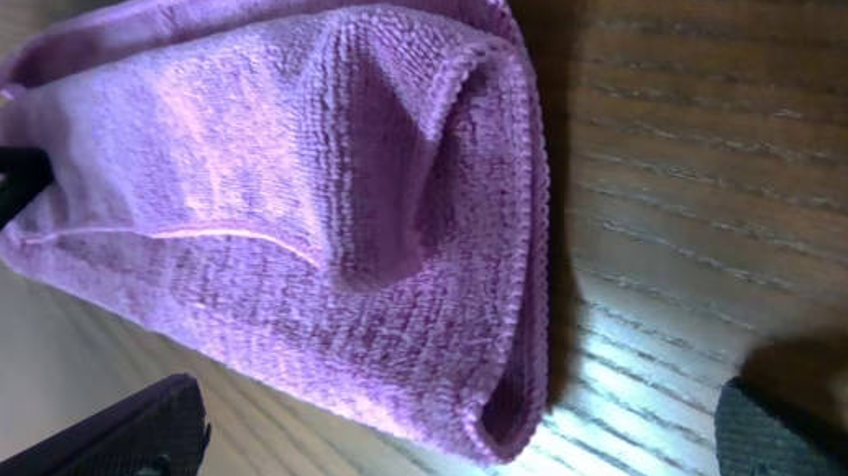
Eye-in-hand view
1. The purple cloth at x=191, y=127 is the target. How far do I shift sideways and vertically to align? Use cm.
left 7.7 cm, up 3.2 cm
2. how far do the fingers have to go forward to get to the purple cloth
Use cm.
7.9 cm
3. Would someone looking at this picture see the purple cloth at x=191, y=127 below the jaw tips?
no
